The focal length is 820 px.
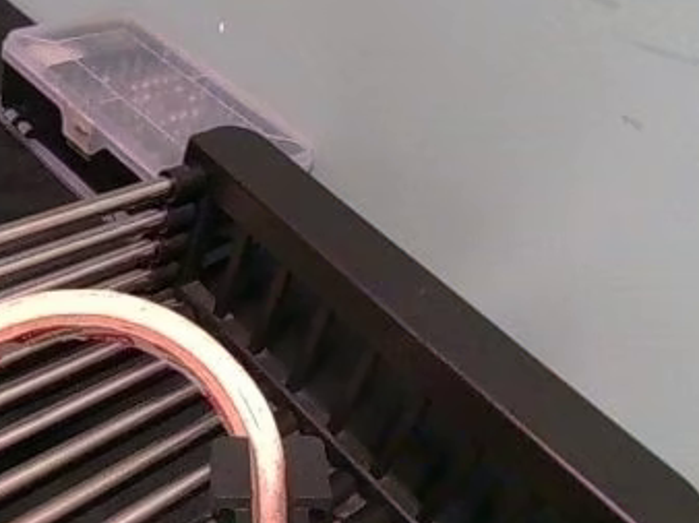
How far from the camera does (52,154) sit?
15.92 inches

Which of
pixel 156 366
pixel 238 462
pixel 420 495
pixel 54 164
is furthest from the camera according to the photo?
pixel 54 164

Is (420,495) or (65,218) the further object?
(420,495)

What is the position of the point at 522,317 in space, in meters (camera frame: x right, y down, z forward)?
(0.075, 0.024, 0.374)

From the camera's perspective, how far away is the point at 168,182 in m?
0.307

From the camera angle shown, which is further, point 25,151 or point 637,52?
point 25,151

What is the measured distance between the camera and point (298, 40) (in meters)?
0.401

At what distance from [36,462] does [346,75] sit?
0.224 meters

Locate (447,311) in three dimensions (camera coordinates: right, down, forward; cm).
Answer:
(3.2, 1.6, 28.0)

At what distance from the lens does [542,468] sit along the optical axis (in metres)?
0.249

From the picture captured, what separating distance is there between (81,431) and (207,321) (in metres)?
0.071

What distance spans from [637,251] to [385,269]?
0.352 feet

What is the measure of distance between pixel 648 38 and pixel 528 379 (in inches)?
5.18

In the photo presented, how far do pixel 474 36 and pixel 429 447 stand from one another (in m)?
0.168

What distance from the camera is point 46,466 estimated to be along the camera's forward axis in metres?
0.268

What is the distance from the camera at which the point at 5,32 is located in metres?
0.512

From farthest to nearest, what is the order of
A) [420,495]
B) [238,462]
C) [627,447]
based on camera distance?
[420,495] > [627,447] > [238,462]

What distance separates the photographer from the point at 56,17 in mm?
522

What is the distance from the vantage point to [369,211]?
41.0 cm

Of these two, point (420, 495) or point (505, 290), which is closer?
point (420, 495)

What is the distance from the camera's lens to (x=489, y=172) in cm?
36.0

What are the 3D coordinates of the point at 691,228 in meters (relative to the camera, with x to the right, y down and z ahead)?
(0.124, -0.013, 0.315)

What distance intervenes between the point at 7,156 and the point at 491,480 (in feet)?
0.957
